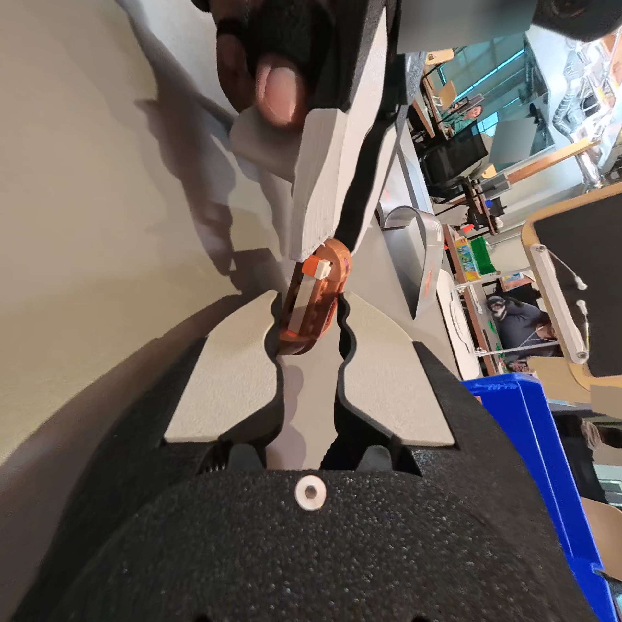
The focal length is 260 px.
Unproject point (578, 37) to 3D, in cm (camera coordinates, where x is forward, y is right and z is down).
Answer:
(11.2, 11.5, -11.7)

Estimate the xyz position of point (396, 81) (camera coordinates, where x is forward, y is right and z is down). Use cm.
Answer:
(13.0, 4.3, -11.5)

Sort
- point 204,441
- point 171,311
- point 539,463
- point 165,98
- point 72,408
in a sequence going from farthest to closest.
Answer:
point 539,463 → point 165,98 → point 171,311 → point 72,408 → point 204,441

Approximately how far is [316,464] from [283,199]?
19.0 centimetres

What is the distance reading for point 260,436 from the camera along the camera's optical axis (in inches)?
2.83

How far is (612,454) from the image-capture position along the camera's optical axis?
427.4 centimetres

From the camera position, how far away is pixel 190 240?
5.37 inches

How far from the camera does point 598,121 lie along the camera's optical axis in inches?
178.95

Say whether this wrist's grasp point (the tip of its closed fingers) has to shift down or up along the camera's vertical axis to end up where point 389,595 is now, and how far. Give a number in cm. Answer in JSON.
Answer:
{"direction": "down", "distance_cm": 5.1}

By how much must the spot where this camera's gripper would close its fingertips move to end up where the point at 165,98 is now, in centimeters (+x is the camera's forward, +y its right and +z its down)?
(0.4, -8.2, -11.2)

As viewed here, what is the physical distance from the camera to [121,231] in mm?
113

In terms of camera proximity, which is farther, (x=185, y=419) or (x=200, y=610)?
(x=185, y=419)

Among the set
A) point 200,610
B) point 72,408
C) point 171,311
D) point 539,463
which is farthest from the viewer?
point 539,463

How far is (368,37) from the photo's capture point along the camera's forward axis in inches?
3.43

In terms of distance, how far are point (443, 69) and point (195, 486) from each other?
7.139 metres

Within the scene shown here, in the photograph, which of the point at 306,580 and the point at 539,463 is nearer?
the point at 306,580

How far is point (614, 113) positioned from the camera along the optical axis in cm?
391.3

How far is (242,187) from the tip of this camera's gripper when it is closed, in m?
0.093

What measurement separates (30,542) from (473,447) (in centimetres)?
12.2

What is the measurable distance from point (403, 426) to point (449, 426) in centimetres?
1.2

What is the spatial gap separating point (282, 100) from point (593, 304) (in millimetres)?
593

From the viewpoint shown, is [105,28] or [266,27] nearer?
[266,27]

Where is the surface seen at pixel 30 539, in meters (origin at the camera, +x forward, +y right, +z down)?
(0.073, -0.079, 0.064)

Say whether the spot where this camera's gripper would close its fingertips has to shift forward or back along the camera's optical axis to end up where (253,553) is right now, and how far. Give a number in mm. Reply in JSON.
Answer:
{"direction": "back", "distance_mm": 102}

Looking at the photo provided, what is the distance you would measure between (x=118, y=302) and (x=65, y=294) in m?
0.016

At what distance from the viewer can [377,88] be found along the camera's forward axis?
108mm

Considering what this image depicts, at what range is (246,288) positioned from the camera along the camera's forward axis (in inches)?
6.13
